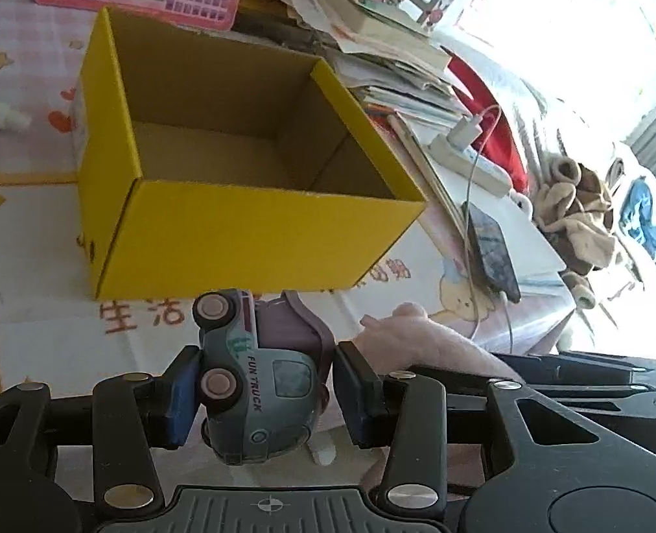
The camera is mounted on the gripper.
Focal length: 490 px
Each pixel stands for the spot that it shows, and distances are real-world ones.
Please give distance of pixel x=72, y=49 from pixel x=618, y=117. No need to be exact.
303 cm
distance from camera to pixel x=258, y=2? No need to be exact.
75 cm
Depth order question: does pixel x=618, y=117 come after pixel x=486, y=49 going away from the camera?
yes
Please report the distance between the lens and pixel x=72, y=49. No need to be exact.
47 cm
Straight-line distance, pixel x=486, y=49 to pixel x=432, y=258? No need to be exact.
126 cm
